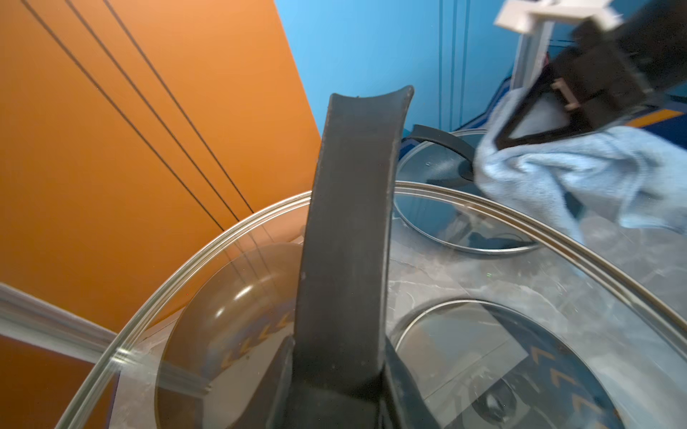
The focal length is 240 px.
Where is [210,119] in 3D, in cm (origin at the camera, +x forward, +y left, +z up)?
(40.9, 21.4, 14.7)

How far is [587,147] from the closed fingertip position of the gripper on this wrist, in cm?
24.4

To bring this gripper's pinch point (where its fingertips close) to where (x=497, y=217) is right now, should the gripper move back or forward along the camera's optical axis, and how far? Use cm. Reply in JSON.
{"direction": "forward", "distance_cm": 6.8}

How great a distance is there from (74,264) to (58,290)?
0.211 ft

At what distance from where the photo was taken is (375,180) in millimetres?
82

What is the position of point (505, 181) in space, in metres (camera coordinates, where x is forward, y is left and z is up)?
(0.244, -0.172, 0.028)

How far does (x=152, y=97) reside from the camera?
36.1 cm

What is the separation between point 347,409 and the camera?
0.231 ft

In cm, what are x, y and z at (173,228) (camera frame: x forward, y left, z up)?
(47.8, 32.4, -3.3)

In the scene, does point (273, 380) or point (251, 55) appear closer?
point (273, 380)

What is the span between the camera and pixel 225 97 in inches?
15.85

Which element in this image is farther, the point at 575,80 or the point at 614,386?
the point at 614,386

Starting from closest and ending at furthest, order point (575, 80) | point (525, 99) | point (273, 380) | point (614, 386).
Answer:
point (273, 380), point (575, 80), point (525, 99), point (614, 386)

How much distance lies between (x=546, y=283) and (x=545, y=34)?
578 millimetres

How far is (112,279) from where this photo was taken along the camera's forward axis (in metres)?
0.48

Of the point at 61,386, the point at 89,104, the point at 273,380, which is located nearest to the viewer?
the point at 273,380

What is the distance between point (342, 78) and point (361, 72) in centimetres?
4.2

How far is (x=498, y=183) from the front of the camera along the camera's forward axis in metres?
0.25

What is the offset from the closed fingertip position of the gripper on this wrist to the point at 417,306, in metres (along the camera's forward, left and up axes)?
(0.317, -0.140, -0.104)

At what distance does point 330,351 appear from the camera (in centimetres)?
7.3

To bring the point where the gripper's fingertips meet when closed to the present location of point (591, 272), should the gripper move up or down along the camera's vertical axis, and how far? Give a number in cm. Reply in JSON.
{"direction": "up", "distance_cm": 2.0}

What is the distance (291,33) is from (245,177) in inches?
10.02

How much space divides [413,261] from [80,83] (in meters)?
0.57

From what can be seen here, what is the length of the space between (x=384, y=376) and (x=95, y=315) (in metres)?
0.69

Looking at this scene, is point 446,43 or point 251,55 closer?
point 251,55

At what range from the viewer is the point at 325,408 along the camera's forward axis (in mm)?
71

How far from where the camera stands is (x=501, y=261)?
1.386ft
